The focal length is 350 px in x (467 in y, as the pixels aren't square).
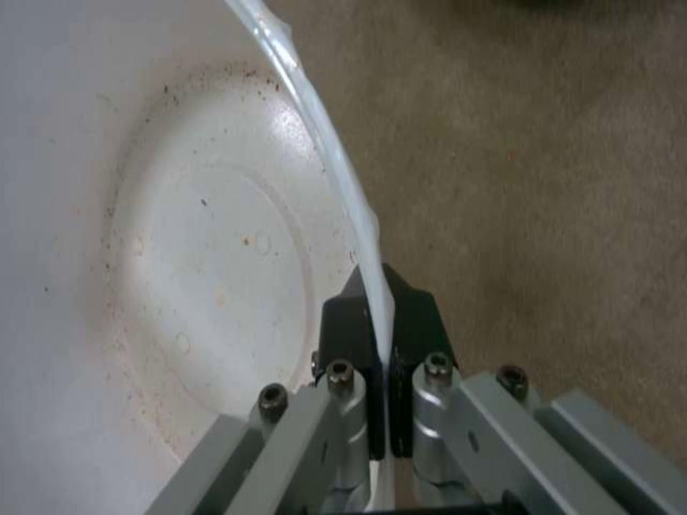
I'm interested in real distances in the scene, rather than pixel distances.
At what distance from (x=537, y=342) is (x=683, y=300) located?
0.686 ft

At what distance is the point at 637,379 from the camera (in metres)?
0.572

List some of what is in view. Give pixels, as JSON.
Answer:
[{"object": "white container", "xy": [179, 271]}]

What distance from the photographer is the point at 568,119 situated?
0.576 meters

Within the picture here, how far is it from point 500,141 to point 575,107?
118 mm

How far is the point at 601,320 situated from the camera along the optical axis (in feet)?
1.916

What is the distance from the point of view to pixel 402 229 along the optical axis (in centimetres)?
72.0

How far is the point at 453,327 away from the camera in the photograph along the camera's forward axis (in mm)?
695

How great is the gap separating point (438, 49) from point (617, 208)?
14.37 inches

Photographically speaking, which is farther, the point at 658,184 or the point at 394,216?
the point at 394,216

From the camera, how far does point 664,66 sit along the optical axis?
1.704ft

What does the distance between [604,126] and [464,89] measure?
0.744ft

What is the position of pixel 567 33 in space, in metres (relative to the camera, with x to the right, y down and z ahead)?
(0.367, -0.277, 0.563)

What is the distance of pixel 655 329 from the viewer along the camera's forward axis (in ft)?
1.820

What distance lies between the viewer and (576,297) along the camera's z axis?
596 mm

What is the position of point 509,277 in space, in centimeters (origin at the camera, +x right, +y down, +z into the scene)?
(30.5, 2.5, 63.8)
